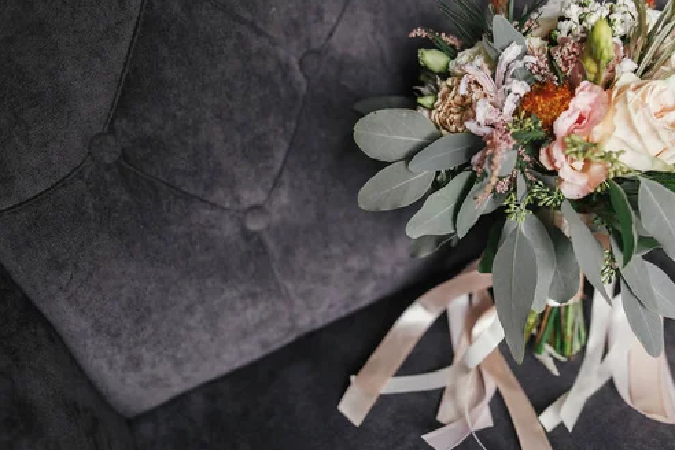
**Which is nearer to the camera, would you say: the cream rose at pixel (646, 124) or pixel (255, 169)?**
The cream rose at pixel (646, 124)

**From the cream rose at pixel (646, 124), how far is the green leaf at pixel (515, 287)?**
About 14.8 cm

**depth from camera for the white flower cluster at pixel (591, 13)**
About 54.1 cm

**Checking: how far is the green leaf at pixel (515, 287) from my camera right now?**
About 54.6 cm

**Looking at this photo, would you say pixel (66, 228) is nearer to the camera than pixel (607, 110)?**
No

